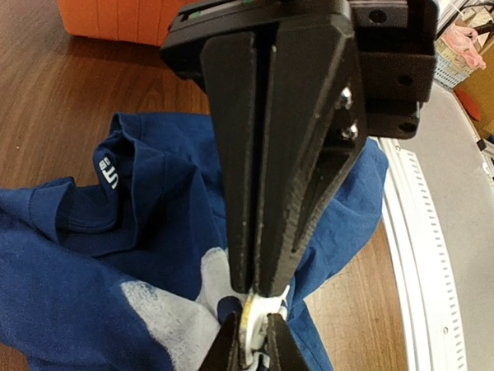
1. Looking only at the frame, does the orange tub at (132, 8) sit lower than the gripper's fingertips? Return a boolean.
False.
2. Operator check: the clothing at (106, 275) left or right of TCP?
That's left.
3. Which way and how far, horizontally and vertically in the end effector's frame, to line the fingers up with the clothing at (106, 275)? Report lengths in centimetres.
You'd move 8.6 cm to the left and 2.1 cm down.
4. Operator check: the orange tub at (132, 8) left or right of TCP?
That's left.
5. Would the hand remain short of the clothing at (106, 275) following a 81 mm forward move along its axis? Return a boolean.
false
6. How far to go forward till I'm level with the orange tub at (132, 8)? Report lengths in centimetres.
Something like 23.7 cm.
